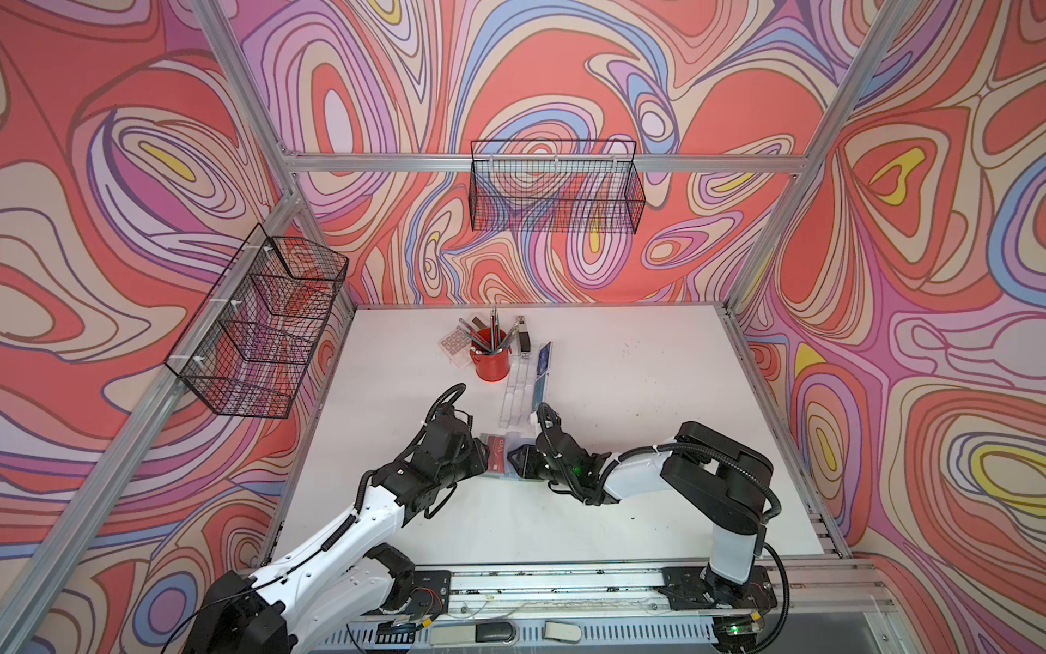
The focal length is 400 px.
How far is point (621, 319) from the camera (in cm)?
121.4
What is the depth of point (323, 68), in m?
0.799
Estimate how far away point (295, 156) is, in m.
0.897
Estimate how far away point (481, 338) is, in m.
1.027
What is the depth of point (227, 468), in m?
0.755
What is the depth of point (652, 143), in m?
0.929
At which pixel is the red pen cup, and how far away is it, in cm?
(490, 354), 100.5 cm
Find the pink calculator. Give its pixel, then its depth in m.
(456, 344), 1.122 m
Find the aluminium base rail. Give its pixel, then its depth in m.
(740, 605), 0.662 m
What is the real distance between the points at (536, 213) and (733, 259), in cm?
60.2
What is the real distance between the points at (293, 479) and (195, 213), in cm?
59.2
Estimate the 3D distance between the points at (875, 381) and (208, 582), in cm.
126.8
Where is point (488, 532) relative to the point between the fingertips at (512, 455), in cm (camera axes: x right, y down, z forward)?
-4.5, 13.2, -8.8
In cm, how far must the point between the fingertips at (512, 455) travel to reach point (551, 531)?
17.7
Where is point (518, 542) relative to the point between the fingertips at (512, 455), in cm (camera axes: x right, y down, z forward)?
1.6, 14.7, -10.0
